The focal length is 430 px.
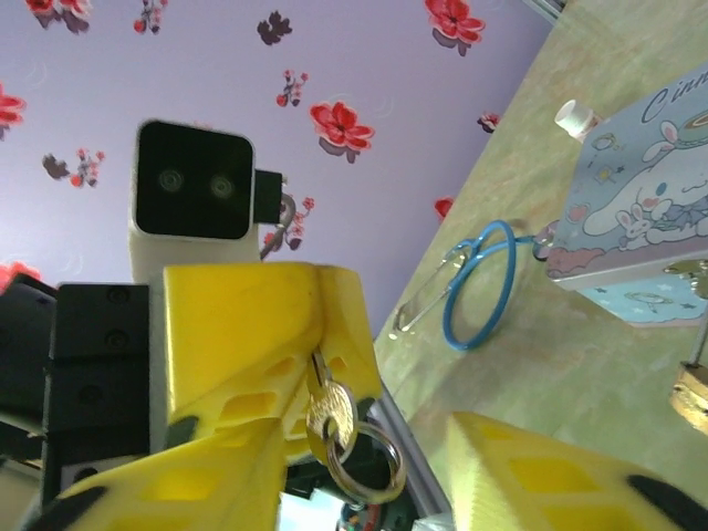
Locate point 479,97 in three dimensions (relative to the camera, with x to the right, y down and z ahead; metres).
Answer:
(0.222, -0.306, 0.778)

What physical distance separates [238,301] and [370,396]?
0.128ft

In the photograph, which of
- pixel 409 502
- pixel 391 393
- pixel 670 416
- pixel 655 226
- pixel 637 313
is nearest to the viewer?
pixel 655 226

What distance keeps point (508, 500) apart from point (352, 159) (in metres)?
0.733

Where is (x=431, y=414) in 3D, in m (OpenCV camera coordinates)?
(0.080, 0.158, 0.459)

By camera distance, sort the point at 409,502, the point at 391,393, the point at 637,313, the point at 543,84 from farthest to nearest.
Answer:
the point at 543,84, the point at 391,393, the point at 409,502, the point at 637,313

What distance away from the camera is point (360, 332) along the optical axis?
94 mm

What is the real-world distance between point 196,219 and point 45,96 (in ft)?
2.373

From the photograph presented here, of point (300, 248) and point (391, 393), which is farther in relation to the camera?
point (300, 248)

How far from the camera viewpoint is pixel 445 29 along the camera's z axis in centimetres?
75.4

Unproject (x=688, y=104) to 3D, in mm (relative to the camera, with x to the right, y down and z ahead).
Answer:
(183, -89, 235)

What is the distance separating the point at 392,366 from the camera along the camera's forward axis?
617 mm

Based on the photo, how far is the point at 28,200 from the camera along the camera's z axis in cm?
69.3

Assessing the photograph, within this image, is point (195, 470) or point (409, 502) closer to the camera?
point (195, 470)

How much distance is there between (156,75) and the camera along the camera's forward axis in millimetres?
699

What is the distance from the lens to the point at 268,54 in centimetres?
71.9

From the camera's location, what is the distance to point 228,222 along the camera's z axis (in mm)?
164

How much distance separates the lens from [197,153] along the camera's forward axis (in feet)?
0.517

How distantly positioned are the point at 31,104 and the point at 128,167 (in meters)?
0.170

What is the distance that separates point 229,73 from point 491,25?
1.541 ft

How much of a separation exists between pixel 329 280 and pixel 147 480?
0.148ft

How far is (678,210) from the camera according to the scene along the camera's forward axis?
20.9cm
